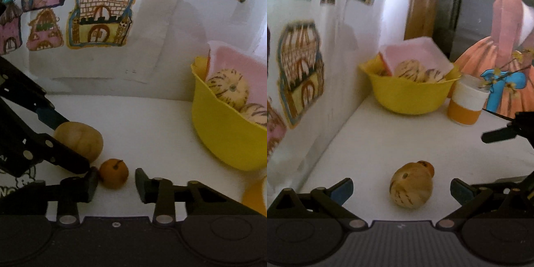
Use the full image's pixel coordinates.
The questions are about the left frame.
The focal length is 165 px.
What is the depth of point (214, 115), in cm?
16.5
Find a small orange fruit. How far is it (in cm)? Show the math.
Position in the image: (114, 173)
Edges: (113, 158), (113, 189)
Size in the image = 189 - 158 = 31 px
Real size ~ 3.1 cm
Depth = focal length * real size / size in the image = 165 * 3.1 / 31 = 16.5 cm
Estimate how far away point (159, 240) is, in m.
0.045
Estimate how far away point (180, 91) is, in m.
0.284
